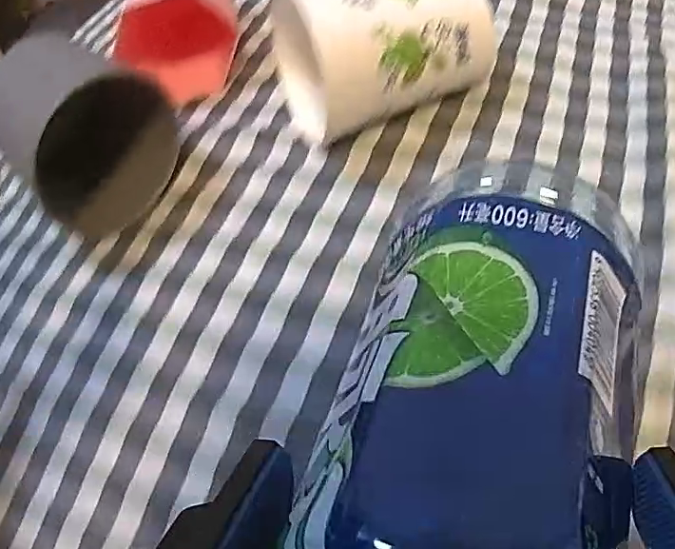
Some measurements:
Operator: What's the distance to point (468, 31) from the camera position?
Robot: 225mm.
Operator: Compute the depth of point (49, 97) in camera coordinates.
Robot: 204mm.
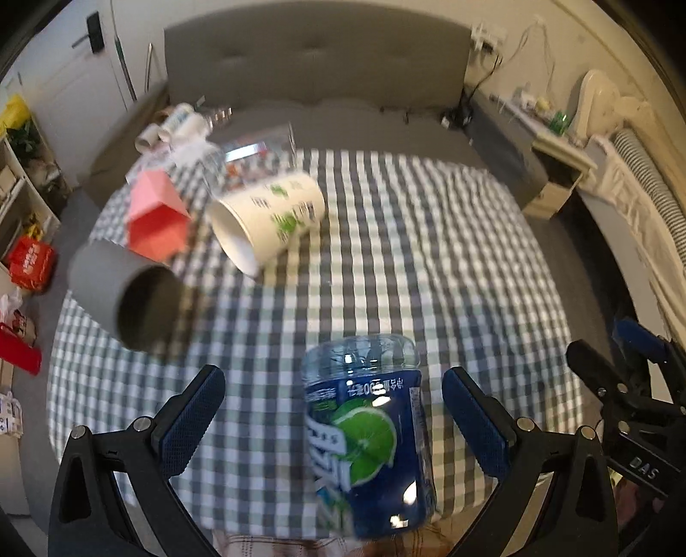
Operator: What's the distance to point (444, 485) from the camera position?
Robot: 148mm.
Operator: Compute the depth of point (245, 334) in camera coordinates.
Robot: 198mm.
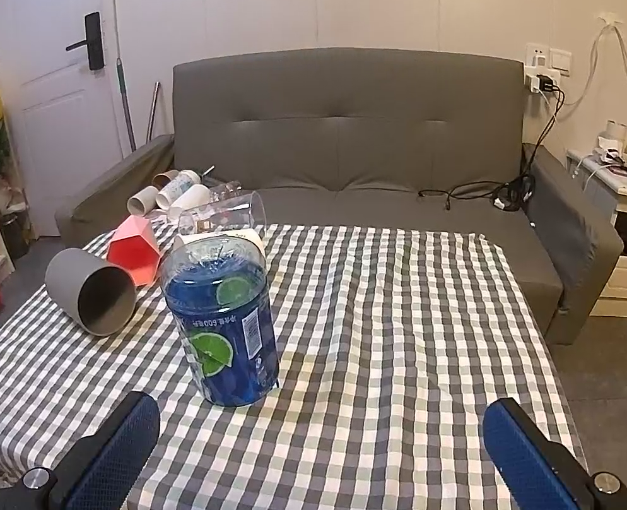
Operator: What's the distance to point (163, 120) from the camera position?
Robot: 1410mm.
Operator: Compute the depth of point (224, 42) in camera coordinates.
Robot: 1223mm.
